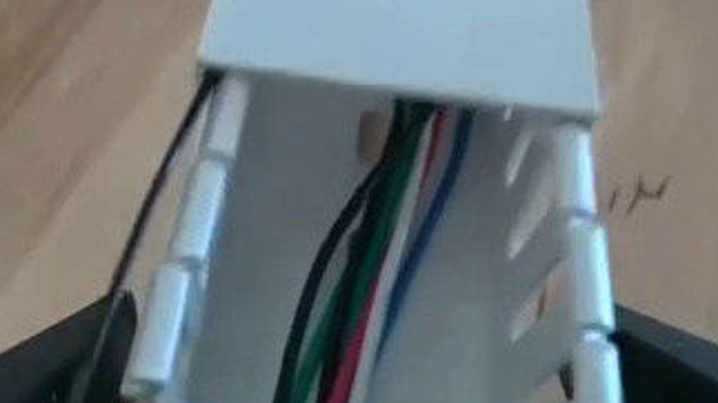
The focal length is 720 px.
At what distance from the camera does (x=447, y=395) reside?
0.412 feet

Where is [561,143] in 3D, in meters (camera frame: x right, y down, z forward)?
(0.026, -0.008, 0.097)

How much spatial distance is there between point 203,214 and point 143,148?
0.072 metres

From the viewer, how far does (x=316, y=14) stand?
0.094 m

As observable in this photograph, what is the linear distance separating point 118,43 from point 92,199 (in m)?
0.041

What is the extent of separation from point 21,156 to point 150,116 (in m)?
0.028

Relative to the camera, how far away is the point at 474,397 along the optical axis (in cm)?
12.5

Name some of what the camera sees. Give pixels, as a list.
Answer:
- cables [343,312]

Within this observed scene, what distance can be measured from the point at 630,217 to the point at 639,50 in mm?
50

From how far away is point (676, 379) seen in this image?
8.3cm

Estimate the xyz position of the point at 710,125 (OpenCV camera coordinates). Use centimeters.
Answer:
(8.0, -1.7, 17.3)

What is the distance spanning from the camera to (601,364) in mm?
88

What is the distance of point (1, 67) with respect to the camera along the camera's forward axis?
153mm

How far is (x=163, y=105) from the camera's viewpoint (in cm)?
15.3

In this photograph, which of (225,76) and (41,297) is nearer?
(225,76)

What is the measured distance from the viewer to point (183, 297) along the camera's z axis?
78mm

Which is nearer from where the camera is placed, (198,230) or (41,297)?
(198,230)

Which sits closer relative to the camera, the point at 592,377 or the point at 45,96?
the point at 592,377
